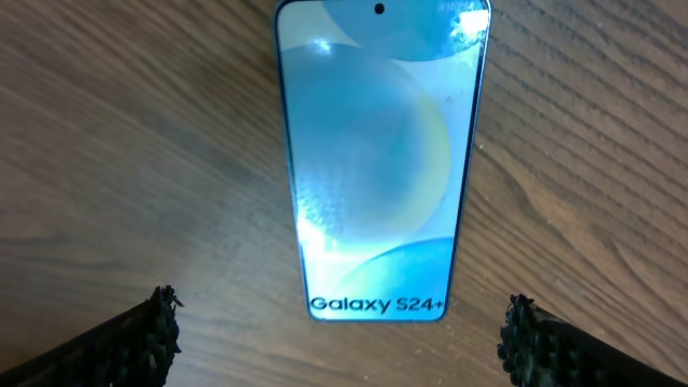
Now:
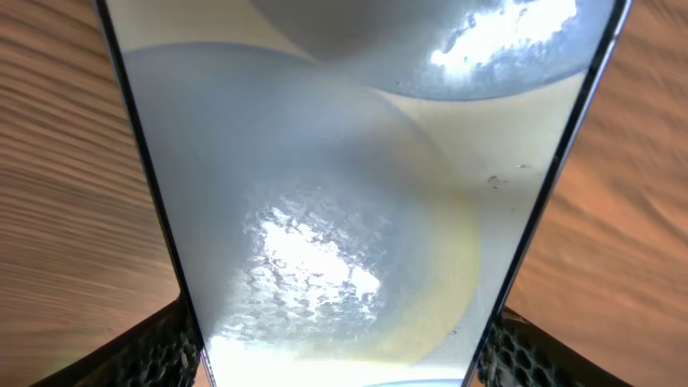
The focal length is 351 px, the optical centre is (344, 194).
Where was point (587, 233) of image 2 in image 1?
[574, 266]
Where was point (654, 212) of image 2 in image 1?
[618, 256]
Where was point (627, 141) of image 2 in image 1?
[601, 200]
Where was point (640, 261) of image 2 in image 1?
[609, 297]
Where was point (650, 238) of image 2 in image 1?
[616, 277]
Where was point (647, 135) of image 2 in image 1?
[613, 198]
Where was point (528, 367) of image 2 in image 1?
on the gripper
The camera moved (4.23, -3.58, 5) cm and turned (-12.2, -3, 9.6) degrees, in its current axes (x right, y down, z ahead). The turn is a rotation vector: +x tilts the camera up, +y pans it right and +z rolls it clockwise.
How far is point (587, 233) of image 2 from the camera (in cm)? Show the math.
Same point in image 1: (574, 266)
Lens distortion: small
With the camera's turn undone = (574, 266) rotated by (12.2, 3, -9.6) degrees = (602, 150)
Disparity in y = 150 - 233 = -83 px
Pixels from centre = 150 - 194 = -44 px
Depth = (focal length · move down - pixels from centre · move ahead) / disparity = (351 · (-3.58) - (-44) · 5) / (-83) = (-1256.58 - (-220)) / (-83) = -1036.58 / (-83) = 12.5 cm
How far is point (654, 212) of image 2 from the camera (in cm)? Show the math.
Same point in image 1: (618, 256)
Lens distortion: small
With the camera's turn undone = (618, 256) rotated by (12.2, 3, -9.6) degrees = (649, 132)
Disparity in y = 132 - 212 = -80 px
Pixels from centre = 132 - 194 = -62 px
Depth = (focal length · move down - pixels from centre · move ahead) / disparity = (351 · (-3.58) - (-62) · 5) / (-80) = (-1256.58 - (-310)) / (-80) = -946.58 / (-80) = 11.8 cm
